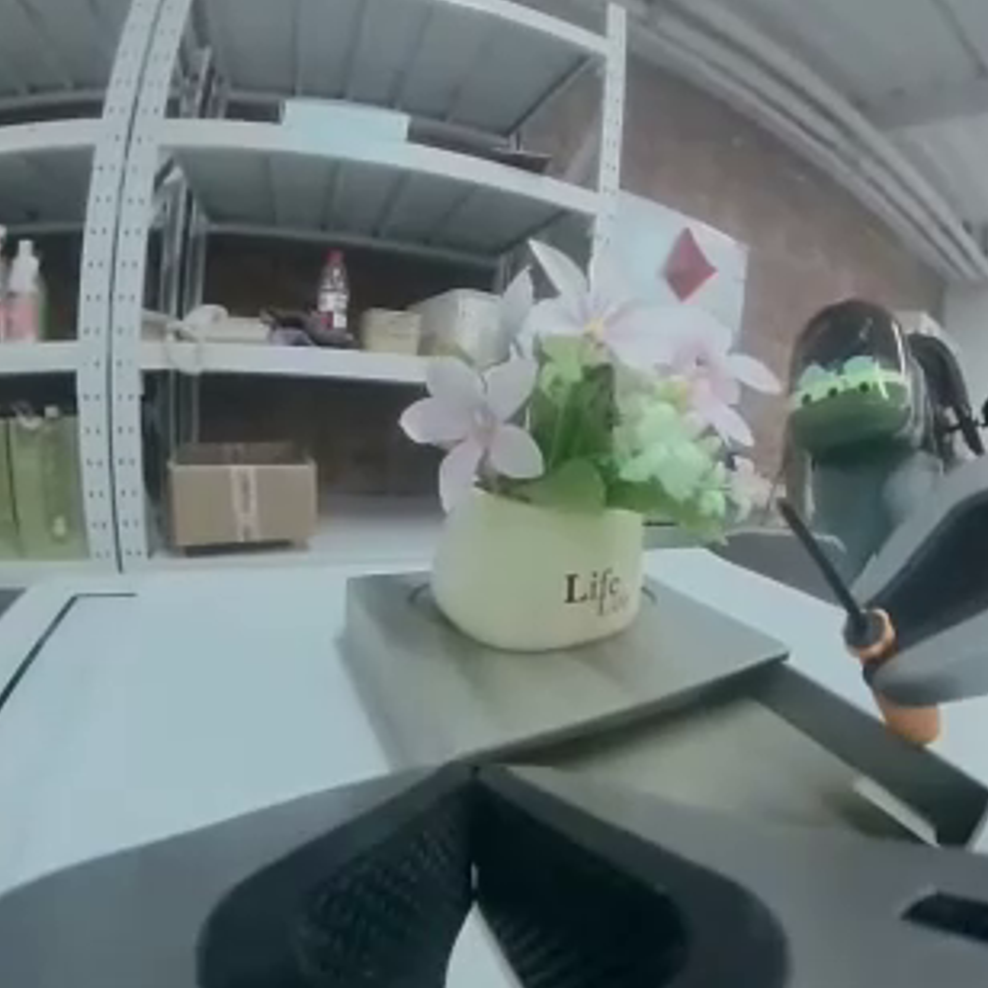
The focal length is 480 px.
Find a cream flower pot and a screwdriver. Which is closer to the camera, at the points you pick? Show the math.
Cream flower pot: at (530, 579), depth ≈ 23.5 cm
Screwdriver: at (867, 630), depth ≈ 15.3 cm
Depths: 15.3 < 23.5
Closer to the camera: screwdriver
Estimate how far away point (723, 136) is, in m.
1.481
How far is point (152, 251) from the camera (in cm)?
109.1
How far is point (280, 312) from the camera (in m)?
0.882
